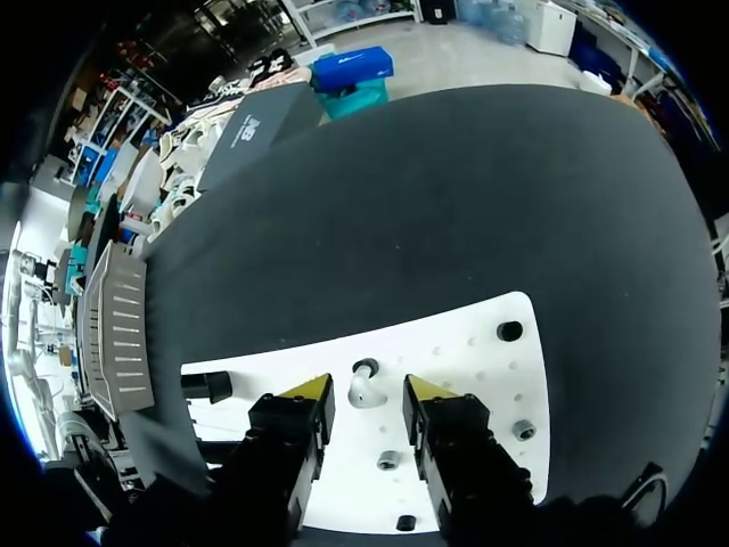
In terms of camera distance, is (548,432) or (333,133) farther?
(333,133)

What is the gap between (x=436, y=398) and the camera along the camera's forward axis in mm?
82

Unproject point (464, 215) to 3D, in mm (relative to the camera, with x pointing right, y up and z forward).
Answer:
(60, 45, 139)

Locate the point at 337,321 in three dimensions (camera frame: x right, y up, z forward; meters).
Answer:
(-0.020, -0.023, 0.150)

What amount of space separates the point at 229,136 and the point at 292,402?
2.026 feet

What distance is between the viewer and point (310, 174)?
17.8 centimetres

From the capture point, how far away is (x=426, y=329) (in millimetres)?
128

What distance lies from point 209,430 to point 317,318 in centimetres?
16.4

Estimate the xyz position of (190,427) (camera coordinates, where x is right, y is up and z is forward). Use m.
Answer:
(-0.198, -0.157, 0.176)

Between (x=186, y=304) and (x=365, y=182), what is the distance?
215mm

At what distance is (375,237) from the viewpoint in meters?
0.153

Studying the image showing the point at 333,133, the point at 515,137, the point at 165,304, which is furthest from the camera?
the point at 165,304

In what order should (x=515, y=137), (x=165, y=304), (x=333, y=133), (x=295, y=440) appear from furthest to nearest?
(x=165, y=304), (x=333, y=133), (x=515, y=137), (x=295, y=440)

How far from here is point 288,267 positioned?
0.167m

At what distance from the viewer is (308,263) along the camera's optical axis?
0.535ft

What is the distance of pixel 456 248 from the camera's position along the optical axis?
0.138 metres

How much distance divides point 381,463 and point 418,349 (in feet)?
0.234

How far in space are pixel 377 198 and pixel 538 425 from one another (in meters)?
0.181

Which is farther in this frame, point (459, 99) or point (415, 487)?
point (459, 99)

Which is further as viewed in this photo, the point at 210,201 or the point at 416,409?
the point at 210,201

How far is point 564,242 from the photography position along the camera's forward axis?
0.386ft

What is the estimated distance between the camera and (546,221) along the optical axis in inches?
4.86

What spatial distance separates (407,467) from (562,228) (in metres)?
0.183
